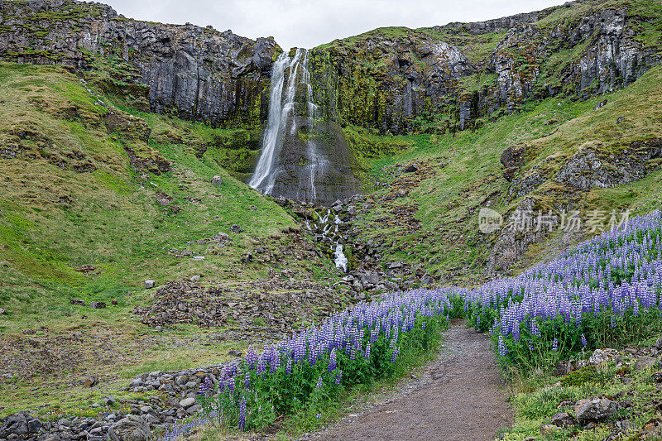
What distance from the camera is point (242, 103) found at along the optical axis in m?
68.2

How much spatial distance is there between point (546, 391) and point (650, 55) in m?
53.1

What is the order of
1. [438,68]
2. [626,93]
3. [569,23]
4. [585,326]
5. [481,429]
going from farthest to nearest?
[438,68], [569,23], [626,93], [585,326], [481,429]

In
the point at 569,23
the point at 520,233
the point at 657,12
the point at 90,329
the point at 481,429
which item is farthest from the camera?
the point at 569,23

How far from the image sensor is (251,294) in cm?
2405

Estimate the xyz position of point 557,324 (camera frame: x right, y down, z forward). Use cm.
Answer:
(473, 218, 803)

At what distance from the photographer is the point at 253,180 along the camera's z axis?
5559 centimetres

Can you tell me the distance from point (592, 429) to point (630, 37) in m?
58.6

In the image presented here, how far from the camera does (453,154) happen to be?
57.2 metres

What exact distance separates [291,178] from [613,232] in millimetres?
41116

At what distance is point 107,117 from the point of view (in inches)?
1721

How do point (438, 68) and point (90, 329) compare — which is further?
point (438, 68)

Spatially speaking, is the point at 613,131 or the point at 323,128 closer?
the point at 613,131

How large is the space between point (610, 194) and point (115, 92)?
5916 cm

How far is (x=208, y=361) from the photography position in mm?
15117

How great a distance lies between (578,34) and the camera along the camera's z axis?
60.9 meters

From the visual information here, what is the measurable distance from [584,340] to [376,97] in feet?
241

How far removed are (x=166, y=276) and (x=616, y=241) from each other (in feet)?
82.1

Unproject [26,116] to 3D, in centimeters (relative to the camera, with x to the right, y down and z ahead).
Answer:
(-2761, -947, 3491)

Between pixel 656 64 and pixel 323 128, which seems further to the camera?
pixel 323 128

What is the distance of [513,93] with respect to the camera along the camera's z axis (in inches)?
2366

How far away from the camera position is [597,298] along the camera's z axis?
830cm

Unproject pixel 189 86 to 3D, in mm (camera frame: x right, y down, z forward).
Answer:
(-24607, -23381, 67062)
